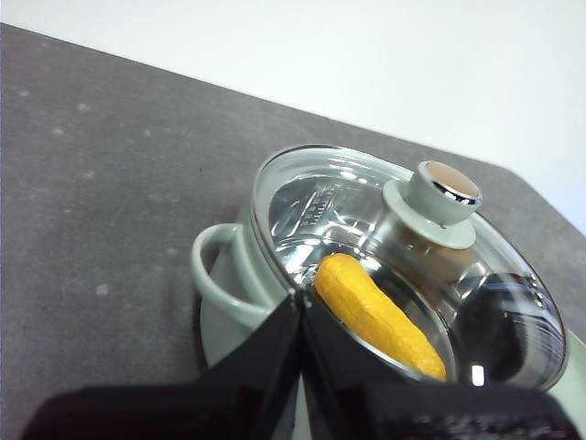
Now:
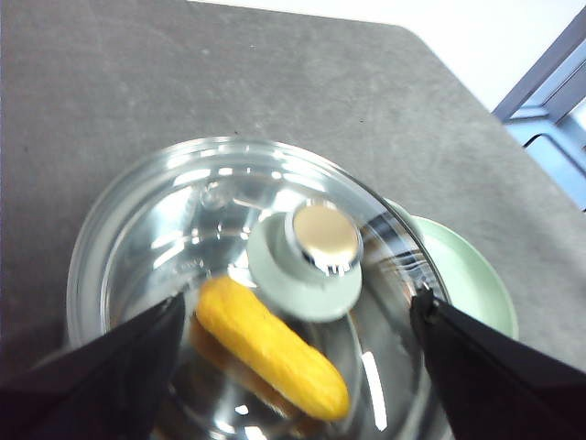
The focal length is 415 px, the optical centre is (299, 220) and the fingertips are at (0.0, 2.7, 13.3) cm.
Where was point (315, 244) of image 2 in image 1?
[443, 182]
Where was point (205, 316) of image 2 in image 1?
[325, 275]
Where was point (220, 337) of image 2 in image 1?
[332, 296]
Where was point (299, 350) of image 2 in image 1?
[402, 320]
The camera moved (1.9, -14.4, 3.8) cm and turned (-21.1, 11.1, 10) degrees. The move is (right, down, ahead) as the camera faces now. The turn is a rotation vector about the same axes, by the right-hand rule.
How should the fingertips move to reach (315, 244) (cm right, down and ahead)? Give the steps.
In image 1: (443, 182)
Lens distortion: small
With the camera's turn undone = (443, 182) rotated by (21.1, -11.1, -10) degrees = (345, 1)
Shift in y = 1 - 244 = -243 px
Pixels from centre = 1 - 220 = -219 px
Depth = (focal length × move down - pixels from centre × move ahead) / shift = (415 × (-14.4) - (-219) × 3.8) / (-243) = (-5976 - (-832.2)) / (-243) = -5143.8 / (-243) = 21.2 cm
Right of the camera = (x - centre x) × depth / focal length = (315 - 299) × 21.2 / 415 = 0.8 cm
Down from the camera = (y - centre y) × depth / focal length = (244 - 220) × 21.2 / 415 = 1.2 cm
Offset = (right, down, depth) - fingertips = (0.8, 1.2, 21.2) - (0.0, 2.7, 13.3) = (0.8, -1.5, 7.9) cm
If I closed now, would that point be between the fingertips? no
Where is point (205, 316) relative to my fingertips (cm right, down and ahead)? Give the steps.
In image 1: (325, 275)
Lens distortion: small
With the camera's turn undone = (325, 275) rotated by (21.1, -11.1, -10) degrees = (239, 122)
Shift in y = 122 - 316 = -194 px
Pixels from centre = 122 - 220 = -98 px
Depth = (focal length × move down - pixels from centre × move ahead) / shift = (415 × (-14.4) - (-98) × 3.8) / (-194) = (-5976 - (-372.4)) / (-194) = -5603.6 / (-194) = 28.9 cm
Right of the camera = (x - centre x) × depth / focal length = (205 - 299) × 28.9 / 415 = -6.5 cm
Down from the camera = (y - centre y) × depth / focal length = (316 - 220) × 28.9 / 415 = 6.7 cm
Offset = (right, down, depth) - fingertips = (-6.5, 6.7, 28.9) - (0.0, 2.7, 13.3) = (-6.5, 4.0, 15.6) cm
If I closed now, would that point be between the fingertips? no
